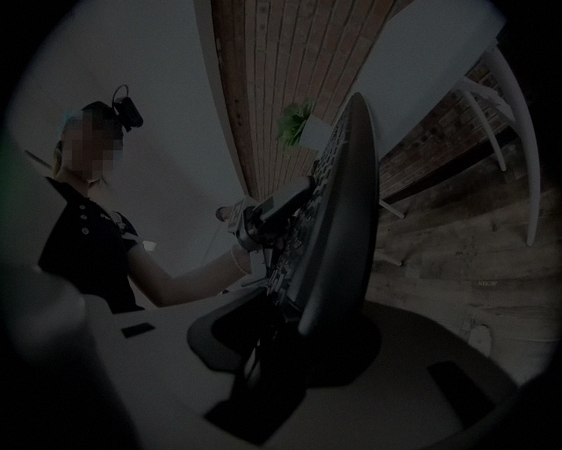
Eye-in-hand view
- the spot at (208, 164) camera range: 132 centimetres
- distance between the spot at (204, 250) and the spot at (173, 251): 81 centimetres
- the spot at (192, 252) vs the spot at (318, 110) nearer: The spot at (318, 110)
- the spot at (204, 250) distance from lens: 282 centimetres
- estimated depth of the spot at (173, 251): 263 centimetres
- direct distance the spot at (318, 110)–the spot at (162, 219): 322 centimetres
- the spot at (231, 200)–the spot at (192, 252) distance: 165 centimetres
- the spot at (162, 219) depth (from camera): 220 centimetres
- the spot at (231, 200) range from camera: 239 centimetres
